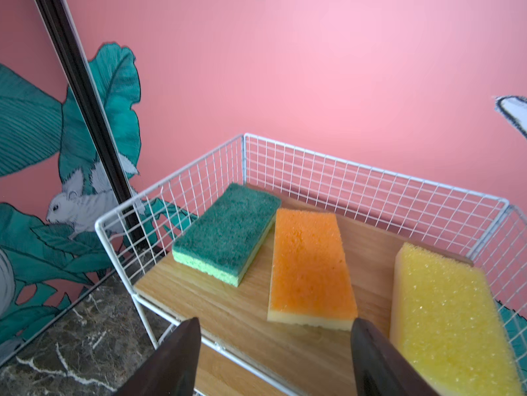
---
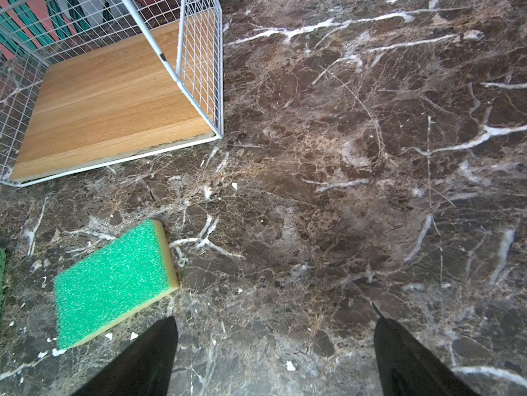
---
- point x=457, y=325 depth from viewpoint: 15.0 centimetres
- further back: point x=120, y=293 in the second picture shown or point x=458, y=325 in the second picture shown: point x=120, y=293 in the second picture shown
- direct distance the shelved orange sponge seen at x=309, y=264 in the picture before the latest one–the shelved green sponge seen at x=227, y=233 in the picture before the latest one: 8.3 centimetres
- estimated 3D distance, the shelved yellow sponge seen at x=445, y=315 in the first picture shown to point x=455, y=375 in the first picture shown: 3.9 centimetres
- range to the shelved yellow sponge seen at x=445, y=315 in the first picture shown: 15.7 centimetres
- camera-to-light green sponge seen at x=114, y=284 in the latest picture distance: 21.6 centimetres
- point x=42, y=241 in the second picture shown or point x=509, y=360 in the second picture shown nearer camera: point x=509, y=360 in the second picture shown
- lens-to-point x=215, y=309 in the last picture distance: 20.1 centimetres
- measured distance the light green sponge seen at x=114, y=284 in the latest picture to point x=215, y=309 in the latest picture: 10.0 centimetres
